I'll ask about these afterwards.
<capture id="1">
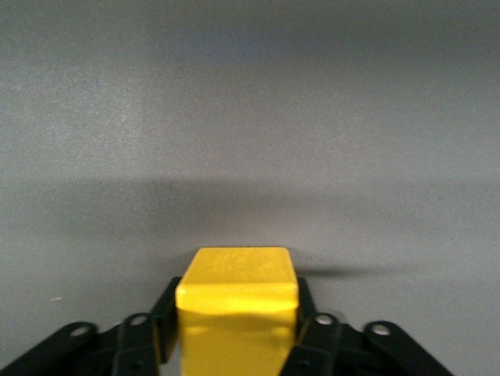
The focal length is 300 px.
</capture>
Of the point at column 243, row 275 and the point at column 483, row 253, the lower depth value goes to the point at column 243, row 275.
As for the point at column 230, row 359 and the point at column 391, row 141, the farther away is the point at column 391, row 141.
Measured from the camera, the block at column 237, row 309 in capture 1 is 0.120 m away.
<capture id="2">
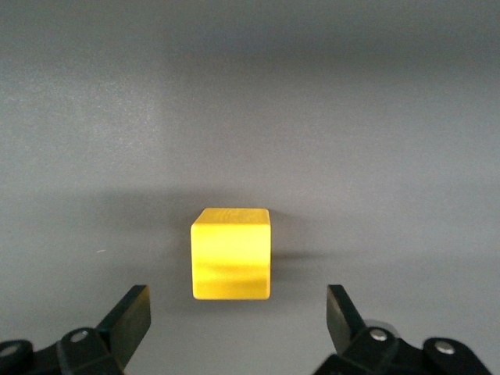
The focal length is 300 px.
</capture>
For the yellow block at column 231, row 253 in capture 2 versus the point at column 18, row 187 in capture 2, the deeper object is the point at column 18, row 187 in capture 2.
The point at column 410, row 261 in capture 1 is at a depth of 0.169 m.
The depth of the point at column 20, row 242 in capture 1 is 0.168 m.
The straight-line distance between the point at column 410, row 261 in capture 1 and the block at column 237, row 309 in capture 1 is 0.107 m.
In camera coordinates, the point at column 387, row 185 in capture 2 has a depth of 0.230 m.
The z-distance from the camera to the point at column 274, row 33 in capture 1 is 0.154 m.
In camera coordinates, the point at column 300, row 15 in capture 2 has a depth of 0.213 m.
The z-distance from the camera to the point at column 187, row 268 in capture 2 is 0.240 m.
